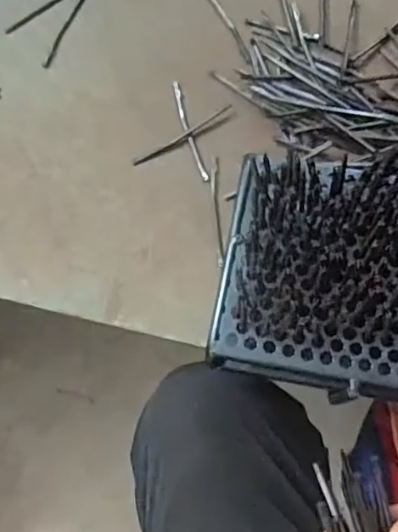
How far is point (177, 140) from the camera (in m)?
0.478
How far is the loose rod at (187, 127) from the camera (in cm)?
48.3
